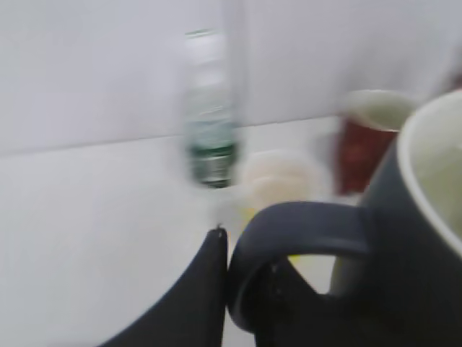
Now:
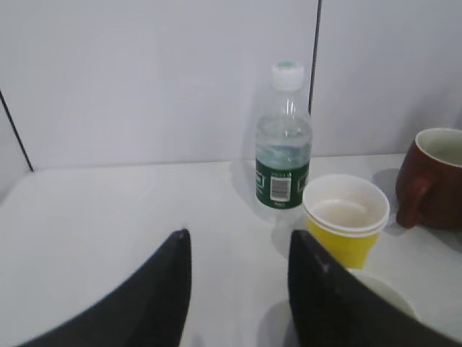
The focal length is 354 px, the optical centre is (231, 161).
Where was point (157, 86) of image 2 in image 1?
[64, 59]
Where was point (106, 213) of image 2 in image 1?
[21, 211]
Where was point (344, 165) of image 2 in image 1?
[284, 132]
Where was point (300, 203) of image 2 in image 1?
[235, 181]
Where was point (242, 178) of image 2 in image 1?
[177, 156]
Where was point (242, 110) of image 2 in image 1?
[170, 81]
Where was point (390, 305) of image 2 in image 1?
on the gripper
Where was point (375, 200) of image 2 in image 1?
[309, 175]
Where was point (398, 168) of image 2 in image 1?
[338, 131]
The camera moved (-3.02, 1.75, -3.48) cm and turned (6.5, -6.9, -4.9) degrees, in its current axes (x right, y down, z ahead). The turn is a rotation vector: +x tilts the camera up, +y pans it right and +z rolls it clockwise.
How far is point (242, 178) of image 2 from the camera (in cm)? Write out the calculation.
Same point in image 1: (177, 156)
Lens distortion: small
Corrected for the turn = (177, 156) rotated by (-6.5, 6.9, 4.9) degrees = (219, 193)
Shift in x = 219 − 242 = -23 px
Pixels from centre = 219 − 231 = -12 px
Depth = (focal length × move right − pixels from centre × move ahead) ÷ shift = (354 × (-3.02) − (-12) × (-3.48)) ÷ (-23) = (-1069.08 − 41.76) ÷ (-23) = -1110.84 ÷ (-23) = 48.3 cm
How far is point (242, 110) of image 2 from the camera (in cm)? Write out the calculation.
Same point in image 1: (170, 81)
Lens distortion: small
Corrected for the turn = (170, 81) rotated by (-6.5, 6.9, 4.9) degrees = (219, 120)
Shift in x = 219 − 242 = -23 px
Pixels from centre = 219 − 231 = -12 px
Depth = (focal length × move right − pixels from centre × move ahead) ÷ shift = (354 × (-3.02) − (-12) × (-3.48)) ÷ (-23) = (-1069.08 − 41.76) ÷ (-23) = -1110.84 ÷ (-23) = 48.3 cm
